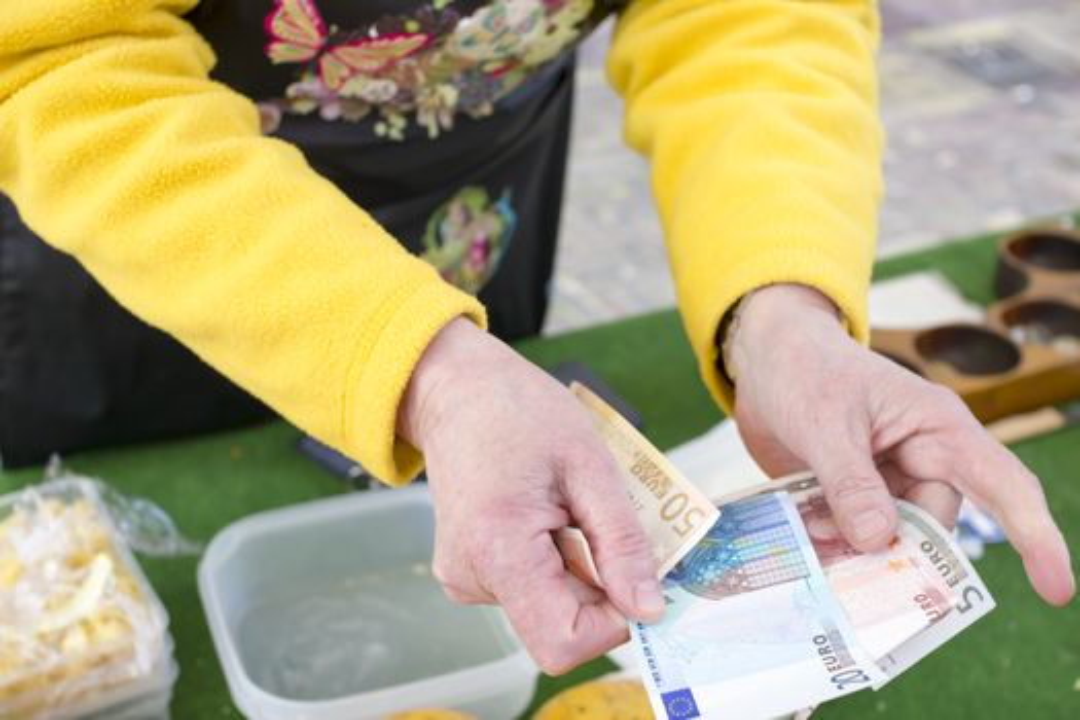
- How far does the camera sit from the spot at (821, 542)? Tell me briefly.
- Roughly 85.6 cm from the viewpoint.
- Estimate how far from the lens the wooden tray is. Answer in a sentence.
- That's 118.0 cm.
- depth check: the euro banknote at pixel (893, 581) vs the spot at (468, 97), which is farther
Answer in a sentence.
- The spot at (468, 97) is the farther one.
- Which is farther from the spot the photo was taken from, the spot at (400, 393) or the spot at (151, 492)? Answer in a sentence.
- The spot at (151, 492) is the more distant one.
- Is distance camera to the 50 euro note at pixel (644, 492) smaller than 200 cm? (yes/no)
- Yes
